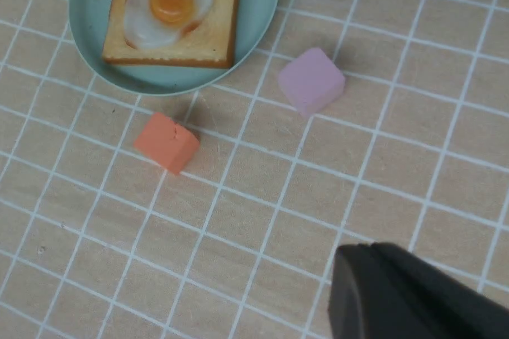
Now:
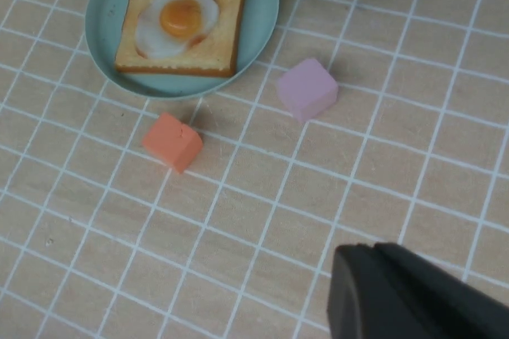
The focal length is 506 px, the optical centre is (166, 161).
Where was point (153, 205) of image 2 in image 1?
[148, 210]
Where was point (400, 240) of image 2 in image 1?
[411, 246]
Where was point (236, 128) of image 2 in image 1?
[235, 124]
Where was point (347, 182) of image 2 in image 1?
[355, 183]
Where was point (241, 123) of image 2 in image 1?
[240, 118]
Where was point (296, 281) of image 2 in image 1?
[300, 292]
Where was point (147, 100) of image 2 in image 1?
[139, 96]
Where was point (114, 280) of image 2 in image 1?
[110, 290]
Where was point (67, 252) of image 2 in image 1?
[60, 260]
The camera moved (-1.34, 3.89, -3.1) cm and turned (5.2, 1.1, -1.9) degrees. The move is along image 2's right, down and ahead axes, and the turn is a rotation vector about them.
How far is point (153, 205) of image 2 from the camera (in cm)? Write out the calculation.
Same point in image 1: (148, 210)
Lens distortion: small
Corrected for the turn = (148, 210) rotated by (-5.2, -1.1, 1.9) degrees = (136, 256)
Shift in y = 256 - 205 = 51 px
Pixels from centre = 256 - 161 = 95 px
Depth = (focal length × move down - pixels from centre × move ahead) / shift = (506 × 3.89 - 95 × (-3.1)) / 51 = (1968.34 - (-294.5)) / 51 = 2262.84 / 51 = 44.4 cm
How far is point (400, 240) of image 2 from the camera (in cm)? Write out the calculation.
Same point in image 1: (411, 246)
Lens distortion: small
Corrected for the turn = (411, 246) rotated by (-5.2, -1.1, 1.9) degrees = (400, 301)
Shift in y = 301 - 240 = 61 px
Pixels from centre = 301 - 161 = 140 px
Depth = (focal length × move down - pixels from centre × move ahead) / shift = (506 × 3.89 - 140 × (-3.1)) / 61 = (1968.34 - (-434)) / 61 = 2402.34 / 61 = 39.4 cm
